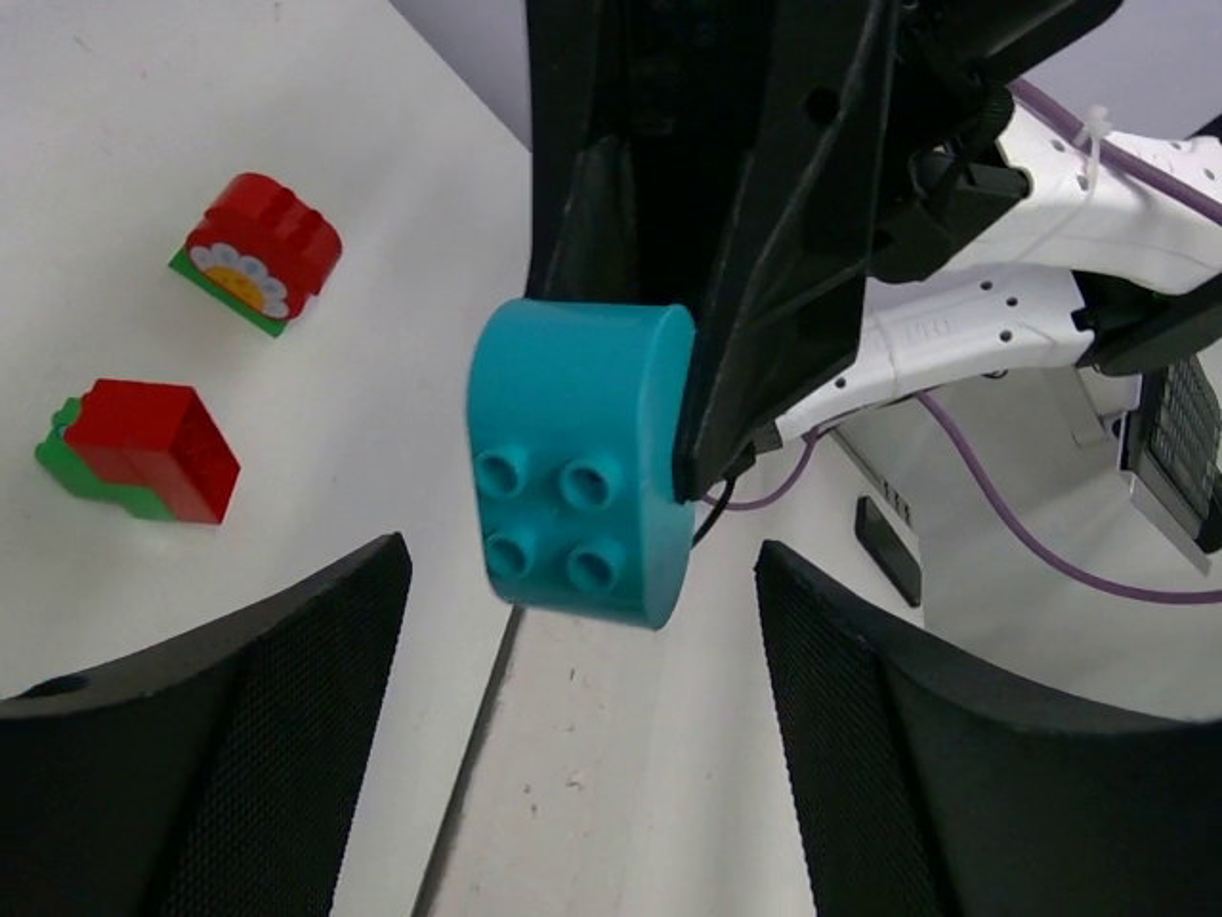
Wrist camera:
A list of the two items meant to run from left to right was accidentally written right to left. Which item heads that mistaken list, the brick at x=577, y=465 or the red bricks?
the brick

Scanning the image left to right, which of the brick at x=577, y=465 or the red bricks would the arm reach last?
the brick

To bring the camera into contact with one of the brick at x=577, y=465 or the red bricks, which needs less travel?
the brick

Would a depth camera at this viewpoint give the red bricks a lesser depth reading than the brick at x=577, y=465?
no

